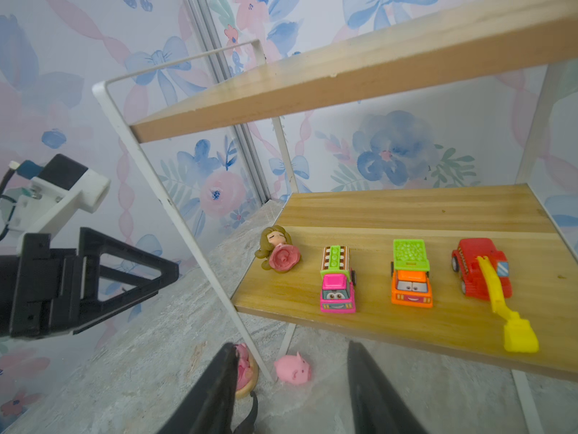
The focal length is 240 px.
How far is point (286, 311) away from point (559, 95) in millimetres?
402

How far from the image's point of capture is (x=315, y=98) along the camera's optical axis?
0.359 feet

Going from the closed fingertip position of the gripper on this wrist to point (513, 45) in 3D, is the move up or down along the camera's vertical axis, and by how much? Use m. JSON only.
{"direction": "up", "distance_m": 0.099}

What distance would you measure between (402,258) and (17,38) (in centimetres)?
59.0

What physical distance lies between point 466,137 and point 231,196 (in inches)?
22.16

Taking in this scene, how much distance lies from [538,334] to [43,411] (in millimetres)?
656

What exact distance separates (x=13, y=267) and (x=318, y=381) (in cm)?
32.8

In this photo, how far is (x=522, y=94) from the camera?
310 millimetres

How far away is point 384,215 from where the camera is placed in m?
0.291

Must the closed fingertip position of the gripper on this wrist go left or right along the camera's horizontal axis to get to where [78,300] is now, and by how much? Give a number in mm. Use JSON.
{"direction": "left", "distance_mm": 150}

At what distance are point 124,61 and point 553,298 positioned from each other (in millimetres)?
673

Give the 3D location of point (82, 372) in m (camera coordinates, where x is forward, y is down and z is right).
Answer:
(0.438, 0.260, -0.368)

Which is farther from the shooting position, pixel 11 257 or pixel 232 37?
pixel 232 37

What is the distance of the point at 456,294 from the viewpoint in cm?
19.5

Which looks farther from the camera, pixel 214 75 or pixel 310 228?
pixel 214 75

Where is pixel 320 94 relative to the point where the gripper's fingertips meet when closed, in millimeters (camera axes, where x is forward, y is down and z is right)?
(13, -101, 14)

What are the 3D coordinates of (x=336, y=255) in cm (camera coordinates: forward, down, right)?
(21.9, 3.3, 4.2)

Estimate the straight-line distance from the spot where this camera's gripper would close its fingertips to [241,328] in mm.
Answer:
195

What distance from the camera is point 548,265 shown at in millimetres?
192

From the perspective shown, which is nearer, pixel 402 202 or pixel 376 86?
pixel 376 86

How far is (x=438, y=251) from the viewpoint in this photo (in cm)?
23.2

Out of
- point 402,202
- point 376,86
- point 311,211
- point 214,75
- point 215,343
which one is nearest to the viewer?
point 376,86

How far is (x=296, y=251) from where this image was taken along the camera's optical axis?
25.0 cm

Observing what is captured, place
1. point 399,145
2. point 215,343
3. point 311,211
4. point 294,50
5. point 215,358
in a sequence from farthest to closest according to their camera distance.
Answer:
1. point 294,50
2. point 399,145
3. point 215,343
4. point 311,211
5. point 215,358

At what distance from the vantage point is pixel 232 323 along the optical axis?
433 millimetres

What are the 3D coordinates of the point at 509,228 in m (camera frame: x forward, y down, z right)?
(0.229, 0.010, 0.211)

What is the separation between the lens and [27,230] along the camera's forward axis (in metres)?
0.205
